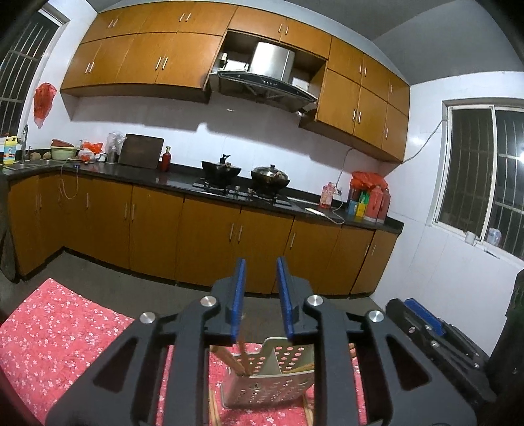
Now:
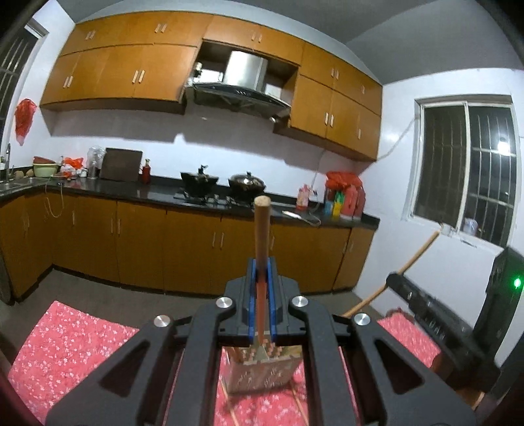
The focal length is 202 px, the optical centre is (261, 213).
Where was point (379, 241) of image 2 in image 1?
[401, 246]
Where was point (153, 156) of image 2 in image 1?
[174, 144]
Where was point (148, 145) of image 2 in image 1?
[170, 133]
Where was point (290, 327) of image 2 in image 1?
on the gripper
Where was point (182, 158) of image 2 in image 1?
[204, 147]
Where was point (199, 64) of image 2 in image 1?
[224, 54]
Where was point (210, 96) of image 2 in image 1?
[235, 85]
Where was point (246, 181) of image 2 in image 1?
[269, 173]
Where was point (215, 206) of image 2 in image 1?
[236, 197]
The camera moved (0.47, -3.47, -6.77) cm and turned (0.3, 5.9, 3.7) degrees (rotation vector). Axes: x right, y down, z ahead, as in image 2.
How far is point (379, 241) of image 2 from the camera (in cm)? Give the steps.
Match in image 1: (401, 246)
Lens distortion: too large to triangulate
Estimated depth ≈ 178.9 cm
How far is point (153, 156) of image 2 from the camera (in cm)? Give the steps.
Match in image 1: (174, 144)
Lens distortion: too large to triangulate
Estimated depth ≈ 160.9 cm
